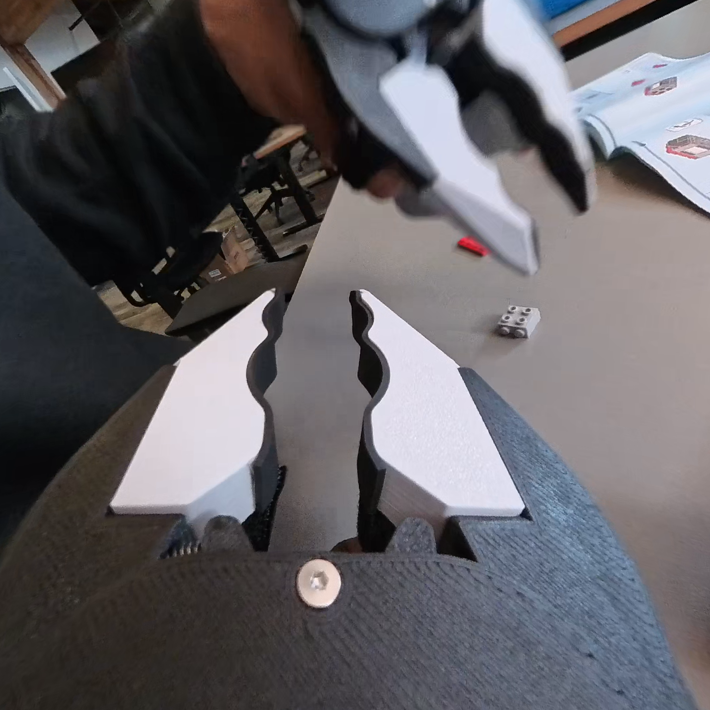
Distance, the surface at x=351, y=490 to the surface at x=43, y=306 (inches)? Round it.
roughly 8 inches
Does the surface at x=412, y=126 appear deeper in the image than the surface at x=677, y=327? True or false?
false
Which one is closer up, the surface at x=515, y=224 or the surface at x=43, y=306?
the surface at x=515, y=224
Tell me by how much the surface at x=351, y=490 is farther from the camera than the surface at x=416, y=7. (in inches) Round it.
roughly 3 inches
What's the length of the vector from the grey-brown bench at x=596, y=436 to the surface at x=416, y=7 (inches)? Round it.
roughly 7 inches
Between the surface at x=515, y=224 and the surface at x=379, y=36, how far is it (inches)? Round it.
roughly 3 inches
